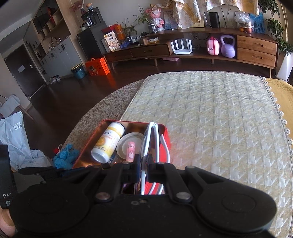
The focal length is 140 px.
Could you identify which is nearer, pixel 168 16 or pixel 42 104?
pixel 168 16

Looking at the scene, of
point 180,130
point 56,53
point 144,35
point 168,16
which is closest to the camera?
point 180,130

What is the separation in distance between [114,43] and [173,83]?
6.302 ft

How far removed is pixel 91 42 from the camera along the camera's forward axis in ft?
6.24

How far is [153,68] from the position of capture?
69.23 inches

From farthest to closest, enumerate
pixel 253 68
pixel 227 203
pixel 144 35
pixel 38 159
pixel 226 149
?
pixel 144 35
pixel 253 68
pixel 38 159
pixel 226 149
pixel 227 203

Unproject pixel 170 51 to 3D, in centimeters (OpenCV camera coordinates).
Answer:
(33.3, -92.8, 151.8)

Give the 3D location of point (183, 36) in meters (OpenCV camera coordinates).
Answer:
(0.501, -1.106, 1.404)

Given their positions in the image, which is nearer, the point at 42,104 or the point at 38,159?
the point at 38,159

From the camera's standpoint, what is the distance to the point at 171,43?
147.7 centimetres

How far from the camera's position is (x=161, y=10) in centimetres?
132.9

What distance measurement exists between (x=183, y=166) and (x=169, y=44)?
1.63 metres

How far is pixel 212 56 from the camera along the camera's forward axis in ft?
4.19

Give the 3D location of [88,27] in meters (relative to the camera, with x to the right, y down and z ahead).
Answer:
(-0.953, -1.689, 1.779)

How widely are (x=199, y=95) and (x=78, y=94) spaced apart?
2.08m

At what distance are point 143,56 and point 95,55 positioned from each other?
99.2 centimetres

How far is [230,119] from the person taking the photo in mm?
309

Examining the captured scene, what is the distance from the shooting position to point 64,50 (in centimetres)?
233.9

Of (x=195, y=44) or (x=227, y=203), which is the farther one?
(x=195, y=44)

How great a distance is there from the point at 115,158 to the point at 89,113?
12.14 inches

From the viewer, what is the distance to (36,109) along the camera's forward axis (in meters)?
2.53

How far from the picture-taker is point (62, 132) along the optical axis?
147.3 cm

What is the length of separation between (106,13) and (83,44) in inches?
28.42
